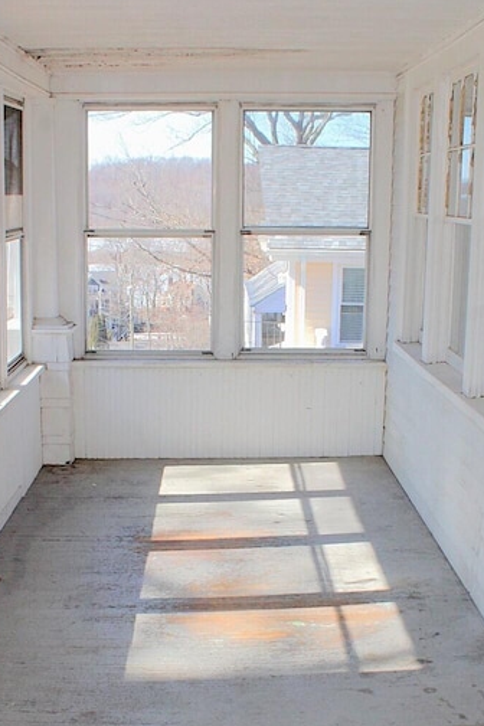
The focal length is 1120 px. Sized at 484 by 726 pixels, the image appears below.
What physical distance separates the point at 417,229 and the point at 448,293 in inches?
36.3

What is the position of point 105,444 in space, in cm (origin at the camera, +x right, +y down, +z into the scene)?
(-99, 59, 814)

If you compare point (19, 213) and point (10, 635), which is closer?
point (10, 635)

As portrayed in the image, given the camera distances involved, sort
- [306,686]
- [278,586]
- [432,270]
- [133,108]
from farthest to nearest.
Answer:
1. [133,108]
2. [432,270]
3. [278,586]
4. [306,686]

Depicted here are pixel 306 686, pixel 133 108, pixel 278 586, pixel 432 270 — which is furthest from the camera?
pixel 133 108

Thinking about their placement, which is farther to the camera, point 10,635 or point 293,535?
point 293,535

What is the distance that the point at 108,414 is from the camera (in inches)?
319

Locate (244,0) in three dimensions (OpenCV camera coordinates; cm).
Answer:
(1, -161, 518)

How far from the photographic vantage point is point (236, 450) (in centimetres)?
819

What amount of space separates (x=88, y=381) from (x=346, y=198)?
7.45 feet

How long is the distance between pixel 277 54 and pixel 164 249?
1.72m

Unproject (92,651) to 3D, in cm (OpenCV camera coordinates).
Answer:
(-63, 122, 465)

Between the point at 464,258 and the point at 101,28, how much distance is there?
2375mm

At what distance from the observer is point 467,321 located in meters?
5.62

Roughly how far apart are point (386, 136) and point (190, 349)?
2.05 metres

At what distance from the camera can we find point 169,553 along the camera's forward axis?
5.96 m

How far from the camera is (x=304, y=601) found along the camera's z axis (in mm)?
5258

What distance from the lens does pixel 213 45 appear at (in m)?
6.69

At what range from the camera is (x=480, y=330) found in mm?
5481

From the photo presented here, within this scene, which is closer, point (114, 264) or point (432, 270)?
point (432, 270)

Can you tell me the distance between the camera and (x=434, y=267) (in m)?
6.78

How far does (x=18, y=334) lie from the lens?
24.8ft

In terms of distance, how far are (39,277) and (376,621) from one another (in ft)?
12.9
